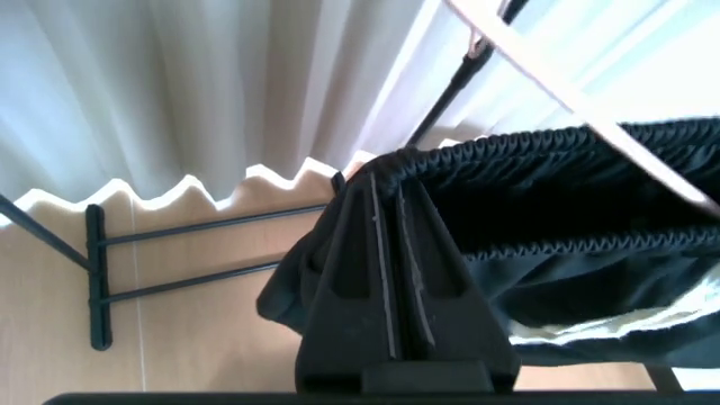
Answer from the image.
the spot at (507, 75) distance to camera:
1.104m
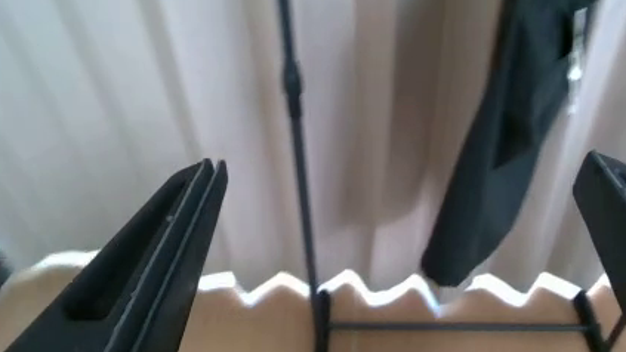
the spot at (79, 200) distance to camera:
1.390m
